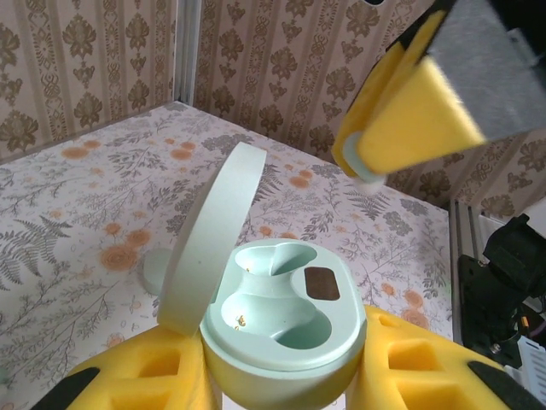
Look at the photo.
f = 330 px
[request] What's the extra depth of the spot at pixel (49, 95) beyond the case at (286, 320)? Use metres. A rough figure will do. Answer in a sentence.
[reply] With the case at (286, 320) set to zero depth, the spot at pixel (49, 95) sits at 0.50 metres.
[request] What's the depth to the spot at pixel (43, 203)? Use metres. A rough figure will do. Answer in a sentence.
[reply] The spot at pixel (43, 203) is at a depth of 0.47 metres.
[request] camera to the spot at pixel (490, 38) distance pls
Use metres. A rough figure will do. Answer in a sentence.
[reply] The estimated depth of the spot at pixel (490, 38) from the camera is 0.11 metres.
[request] The case at (286, 320) and the spot at pixel (43, 203): distance? Use metres. A rough figure will do. Answer in a sentence.
[reply] The direct distance between the case at (286, 320) and the spot at pixel (43, 203) works out to 0.51 metres.
[request] Determine the distance from the spot at pixel (514, 277) to the spot at pixel (113, 222). Use metres. A rough figure will do. Answer in a sentence.
[reply] As the crow flies, the spot at pixel (514, 277) to the spot at pixel (113, 222) is 0.55 metres.
[request] At what distance from the camera does the spot at pixel (55, 328) appear? Use metres. A rough figure will do. Answer in a sentence.
[reply] From the lens, the spot at pixel (55, 328) is about 0.33 metres away.
[request] Please tell me the depth of the spot at pixel (357, 262) as seen from the camera. Use metres. A rough figure will do. Answer in a sentence.
[reply] The photo places the spot at pixel (357, 262) at a depth of 0.52 metres.
